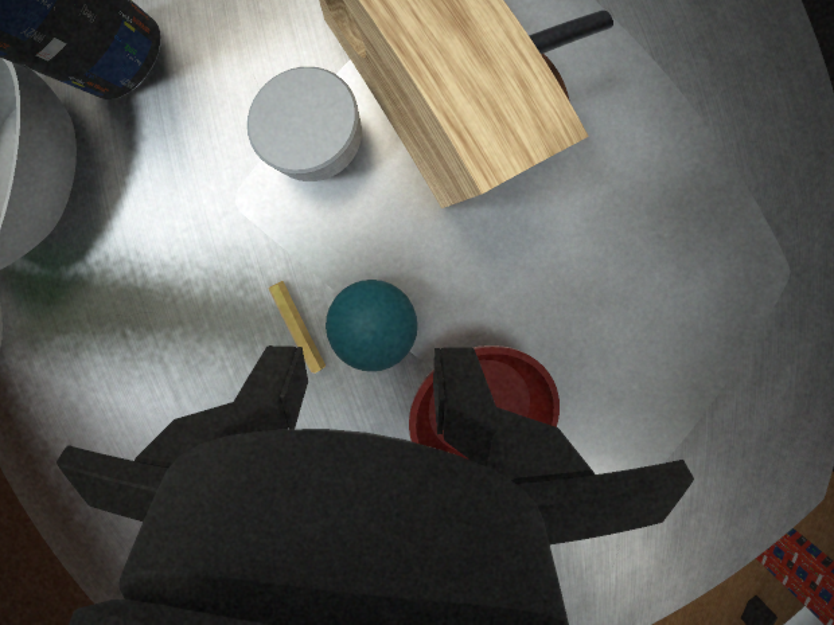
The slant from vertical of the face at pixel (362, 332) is 80 degrees.
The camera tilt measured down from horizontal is 78 degrees.
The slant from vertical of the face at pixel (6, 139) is 90 degrees.
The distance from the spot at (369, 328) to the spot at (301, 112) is 3.6 in.
